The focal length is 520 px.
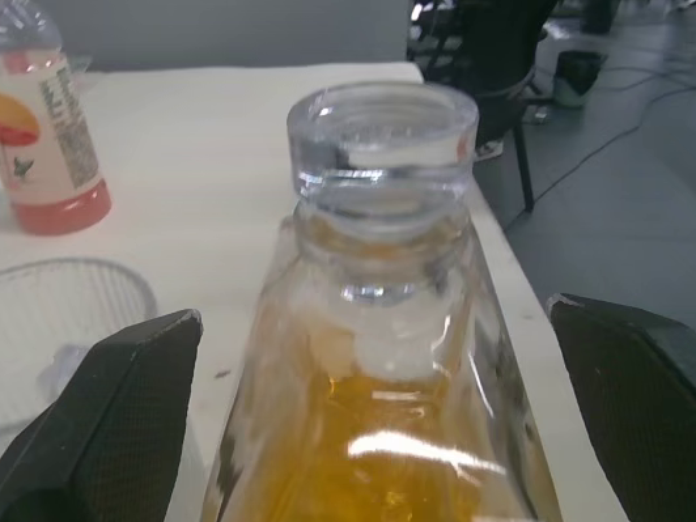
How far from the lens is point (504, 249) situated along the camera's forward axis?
0.289 m

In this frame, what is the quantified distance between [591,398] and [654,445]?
0.017m

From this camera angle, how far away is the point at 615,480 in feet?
0.258

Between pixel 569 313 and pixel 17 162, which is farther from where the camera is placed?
pixel 17 162

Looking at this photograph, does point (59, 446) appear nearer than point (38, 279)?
Yes

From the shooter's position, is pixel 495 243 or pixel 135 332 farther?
pixel 495 243

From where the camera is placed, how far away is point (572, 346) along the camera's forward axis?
3.61 inches

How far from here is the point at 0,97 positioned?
0.289m

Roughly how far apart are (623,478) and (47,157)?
0.340 meters

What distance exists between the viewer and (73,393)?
6.3 cm

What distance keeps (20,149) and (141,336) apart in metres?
0.294

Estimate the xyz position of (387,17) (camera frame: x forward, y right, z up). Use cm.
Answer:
(64.5, 4.9, 30.1)

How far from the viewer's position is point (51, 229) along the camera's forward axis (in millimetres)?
331

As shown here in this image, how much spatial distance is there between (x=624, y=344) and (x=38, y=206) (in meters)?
0.346

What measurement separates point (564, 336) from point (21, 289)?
0.510ft

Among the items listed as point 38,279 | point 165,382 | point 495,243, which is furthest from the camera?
point 495,243

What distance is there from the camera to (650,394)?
0.230 ft

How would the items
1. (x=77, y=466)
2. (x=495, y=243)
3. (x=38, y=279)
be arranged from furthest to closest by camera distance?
1. (x=495, y=243)
2. (x=38, y=279)
3. (x=77, y=466)

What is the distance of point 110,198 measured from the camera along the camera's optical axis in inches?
14.79

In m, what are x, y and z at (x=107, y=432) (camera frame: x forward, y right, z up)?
(0.060, -0.029, -0.021)

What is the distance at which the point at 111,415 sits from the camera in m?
0.061

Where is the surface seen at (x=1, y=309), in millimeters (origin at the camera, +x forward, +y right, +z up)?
(154, -107, -15)

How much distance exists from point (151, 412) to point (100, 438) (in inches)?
0.52
